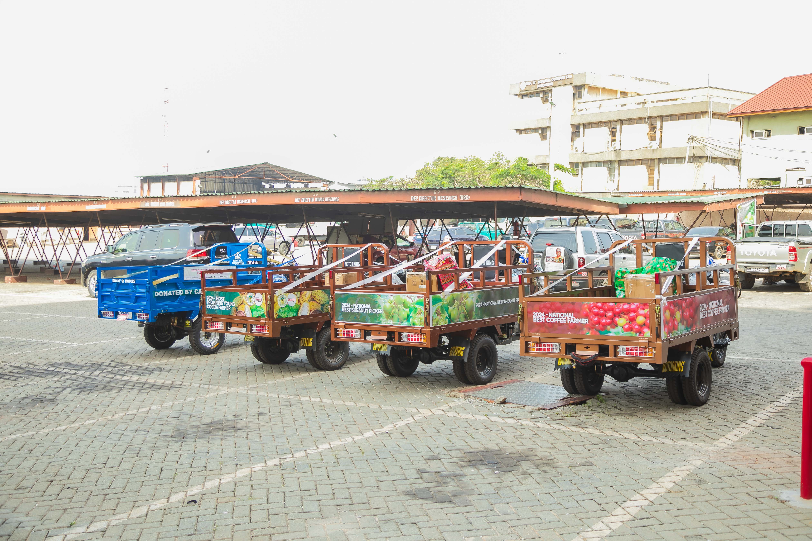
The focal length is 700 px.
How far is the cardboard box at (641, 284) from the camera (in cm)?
735.9
